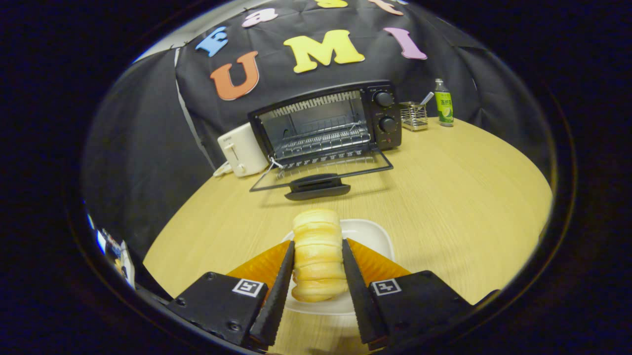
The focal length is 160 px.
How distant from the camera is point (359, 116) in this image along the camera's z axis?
40.0 centimetres

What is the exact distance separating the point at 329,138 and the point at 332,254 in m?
0.350

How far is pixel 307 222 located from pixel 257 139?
29.1 centimetres

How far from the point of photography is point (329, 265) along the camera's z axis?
109 millimetres

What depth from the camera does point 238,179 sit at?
46.9cm

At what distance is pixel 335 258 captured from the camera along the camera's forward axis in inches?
4.53

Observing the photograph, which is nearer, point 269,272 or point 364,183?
point 269,272

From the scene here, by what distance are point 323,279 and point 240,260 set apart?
0.488 ft

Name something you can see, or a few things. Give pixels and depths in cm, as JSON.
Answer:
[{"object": "toaster oven", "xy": [326, 121], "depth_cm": 51.0}, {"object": "white plate", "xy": [375, 234], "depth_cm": 17.4}, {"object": "bread roll", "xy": [317, 256], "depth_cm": 11.5}]

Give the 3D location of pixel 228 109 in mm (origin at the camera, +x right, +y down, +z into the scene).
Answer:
(-496, -463, 687)

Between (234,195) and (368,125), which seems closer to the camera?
(368,125)

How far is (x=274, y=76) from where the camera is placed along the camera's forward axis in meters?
0.594

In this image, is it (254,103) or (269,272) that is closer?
(269,272)

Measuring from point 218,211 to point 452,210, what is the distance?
0.455 meters

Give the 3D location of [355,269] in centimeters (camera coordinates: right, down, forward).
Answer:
(2.3, 6.4, 9.0)

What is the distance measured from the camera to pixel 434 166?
257 millimetres

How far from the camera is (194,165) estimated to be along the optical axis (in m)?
0.718

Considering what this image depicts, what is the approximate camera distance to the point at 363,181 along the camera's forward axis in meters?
0.281
